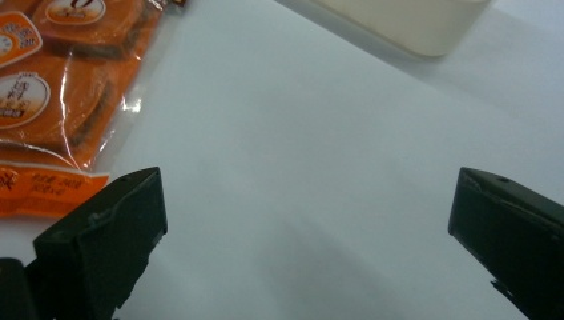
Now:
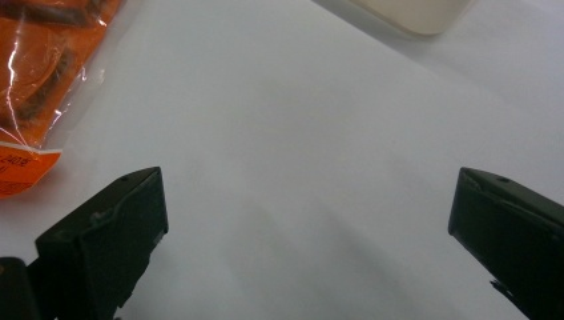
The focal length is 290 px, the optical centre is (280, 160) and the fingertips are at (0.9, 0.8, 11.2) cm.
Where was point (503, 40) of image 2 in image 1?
[505, 59]
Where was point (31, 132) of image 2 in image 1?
[82, 158]
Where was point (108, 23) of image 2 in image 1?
[141, 56]
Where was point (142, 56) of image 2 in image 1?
[173, 85]
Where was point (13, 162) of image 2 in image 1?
[69, 184]
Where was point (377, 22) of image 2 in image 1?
[385, 45]
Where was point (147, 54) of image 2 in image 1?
[176, 83]
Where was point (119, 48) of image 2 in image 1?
[152, 79]
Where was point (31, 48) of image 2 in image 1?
[79, 83]
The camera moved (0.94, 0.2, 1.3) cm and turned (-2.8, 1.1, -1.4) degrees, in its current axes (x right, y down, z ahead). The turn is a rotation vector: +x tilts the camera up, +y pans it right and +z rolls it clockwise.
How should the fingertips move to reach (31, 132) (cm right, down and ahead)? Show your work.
In image 1: (82, 158)
Lens distortion: small
Corrected for the turn = (82, 158) rotated by (2.8, -1.1, 1.4) degrees = (74, 139)
Shift in x = 74 - 31 = 43 px
Pixels from centre = 74 - 280 = -206 px
Depth = (focal length · move right - pixels from centre · move ahead) / shift = (290 · 0.94 - (-206) · 1.3) / 43 = (272.6 - (-267.8)) / 43 = 540.4 / 43 = 12.6 cm
Right of the camera ≈ -11.0 cm
Down from the camera ≈ -1.2 cm
Offset = (right, down, depth) - fingertips = (-11.0, -1.2, 12.6) - (0.9, 0.8, 11.2) = (-11.9, -2.0, 1.4) cm
Is that point where the fingertips would close? no
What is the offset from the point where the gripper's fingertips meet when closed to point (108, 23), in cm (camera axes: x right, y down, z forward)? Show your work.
In image 1: (141, 56)
Lens distortion: small
Corrected for the turn = (141, 56) rotated by (2.8, -1.1, 1.4) degrees = (134, 35)
Shift in x = 134 - 108 = 26 px
Pixels from centre = 134 - 280 = -146 px
Depth = (focal length · move right - pixels from centre · move ahead) / shift = (290 · 0.94 - (-146) · 1.3) / 26 = (272.6 - (-189.8)) / 26 = 462.4 / 26 = 17.8 cm
Right of the camera ≈ -10.7 cm
Down from the camera ≈ -8.5 cm
Offset = (right, down, depth) - fingertips = (-10.7, -8.5, 17.8) - (0.9, 0.8, 11.2) = (-11.6, -9.3, 6.6) cm
Is that point where the fingertips would close? no
